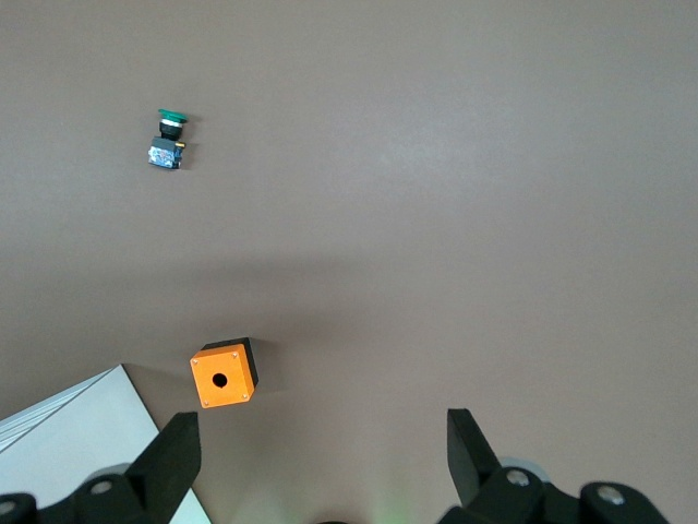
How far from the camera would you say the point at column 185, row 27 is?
Looks like 59.1 cm.
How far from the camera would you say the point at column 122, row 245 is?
Looks like 64.4 cm.
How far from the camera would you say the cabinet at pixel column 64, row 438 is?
Looks like 51.0 cm.
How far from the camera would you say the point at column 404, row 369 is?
Looks like 67.3 cm.
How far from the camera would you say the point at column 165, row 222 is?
Looks like 63.8 cm.
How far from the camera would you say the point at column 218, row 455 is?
Looks like 70.3 cm.
